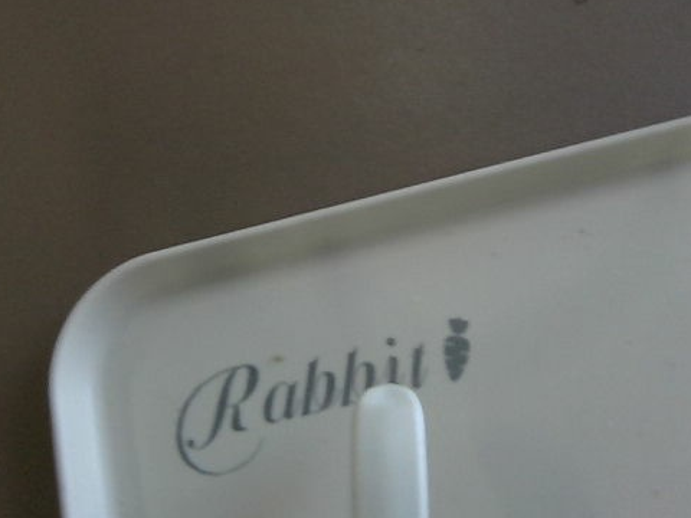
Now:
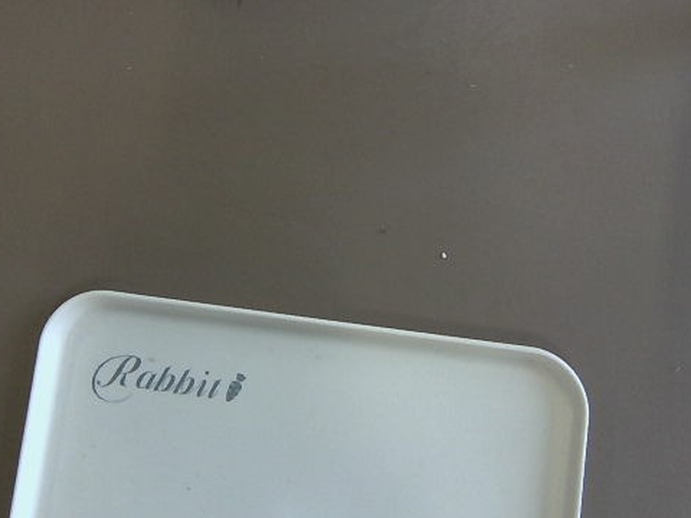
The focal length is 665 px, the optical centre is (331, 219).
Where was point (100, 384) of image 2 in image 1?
[194, 447]
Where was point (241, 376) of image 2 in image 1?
[458, 323]
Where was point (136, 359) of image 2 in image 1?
[246, 369]
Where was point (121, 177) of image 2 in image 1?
[116, 89]
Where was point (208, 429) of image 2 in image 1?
[440, 449]
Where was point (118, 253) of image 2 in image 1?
[150, 204]
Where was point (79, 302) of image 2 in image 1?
[100, 302]
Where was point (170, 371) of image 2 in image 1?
[321, 368]
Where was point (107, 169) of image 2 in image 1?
[88, 86]
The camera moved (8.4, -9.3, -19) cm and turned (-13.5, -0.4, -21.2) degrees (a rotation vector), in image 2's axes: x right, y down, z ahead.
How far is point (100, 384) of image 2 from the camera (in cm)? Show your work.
Match in image 1: (194, 447)
Lens distortion: small
With the camera's turn undone = (194, 447) rotated by (13.5, 0.4, 21.2) degrees = (162, 225)
Parallax in y = 225 - 384 = -159 px
Pixels from centre = 225 - 219 = 6 px
Depth = (focal length · move down - pixels from centre · move ahead) / parallax = (665 · (-9.3) - 6 · (-19)) / (-159) = (-6184.5 - (-114)) / (-159) = -6070.5 / (-159) = 38.2 cm
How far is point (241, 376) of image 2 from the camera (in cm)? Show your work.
Match in image 1: (458, 323)
Lens distortion: small
With the camera's turn undone = (458, 323) rotated by (13.5, 0.4, 21.2) degrees = (444, 208)
Parallax in x = 444 - 241 = 203 px
Pixels from centre = 444 - 331 = 113 px
Depth = (focal length · move right - pixels from centre · move ahead) / parallax = (665 · 8.4 - 113 · (-19)) / 203 = (5586 - (-2147)) / 203 = 7733 / 203 = 38.1 cm
